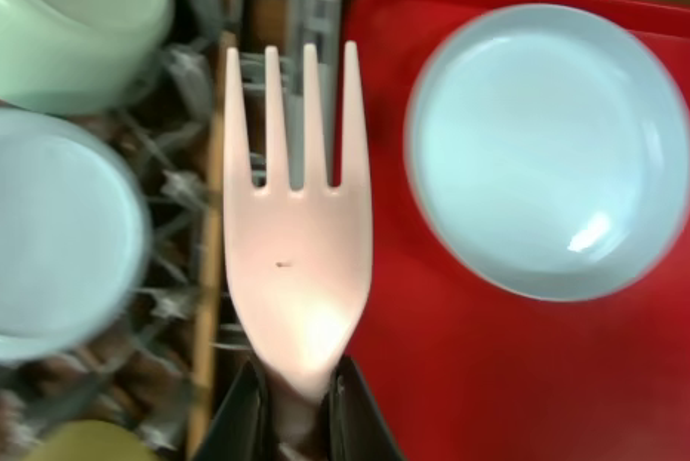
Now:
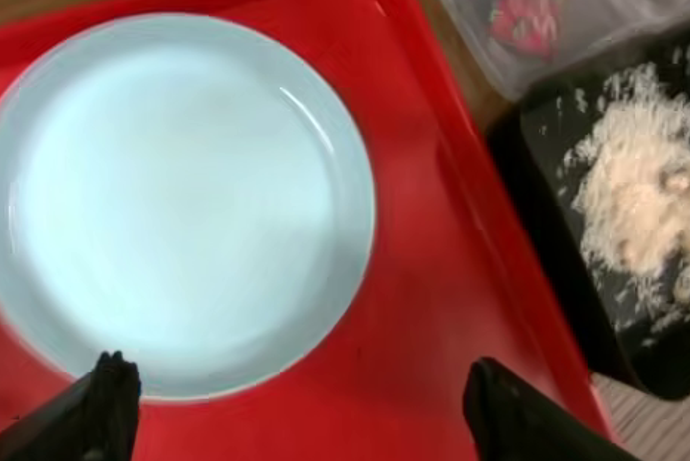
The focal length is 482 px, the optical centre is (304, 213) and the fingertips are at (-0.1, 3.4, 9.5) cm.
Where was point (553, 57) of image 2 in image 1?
out of view
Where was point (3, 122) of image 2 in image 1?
[455, 43]
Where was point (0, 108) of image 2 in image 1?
[457, 33]
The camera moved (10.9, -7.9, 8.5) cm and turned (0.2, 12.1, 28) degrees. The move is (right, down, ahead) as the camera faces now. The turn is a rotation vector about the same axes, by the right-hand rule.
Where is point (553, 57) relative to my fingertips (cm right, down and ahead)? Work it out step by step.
Match in image 1: out of view, so can't triangulate
Estimated depth ≈ 27.7 cm
Right of the camera ≈ 14.4 cm
Down from the camera ≈ -9.1 cm
From the fingertips = (right, down, depth) - fingertips = (14.4, -9.1, 27.7) - (-0.1, 3.4, 9.5) = (14.5, -12.5, 18.2) cm
Would the fingertips close on that exact spot? no
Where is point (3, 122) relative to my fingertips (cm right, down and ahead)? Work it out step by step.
Match in image 1: (455, 43)
Lens distortion: small
With the camera's turn undone = (455, 43) rotated by (-0.2, -12.1, -28) degrees = (259, 23)
Disparity in x = 259 - 3 = 256 px
Pixels from centre = 259 - 304 = -45 px
Depth = (focal length × move right - pixels from centre × move ahead) / disparity = (482 × 10.9 - (-45) × 8.5) / 256 = (5253.8 - (-382.5)) / 256 = 5636.3 / 256 = 22.0 cm
Right of the camera ≈ -13.9 cm
Down from the camera ≈ -4.2 cm
From the fingertips = (right, down, depth) - fingertips = (-13.9, -4.2, 22.0) - (-0.1, 3.4, 9.5) = (-13.8, -7.6, 12.5) cm
Would the fingertips close on that exact spot? no
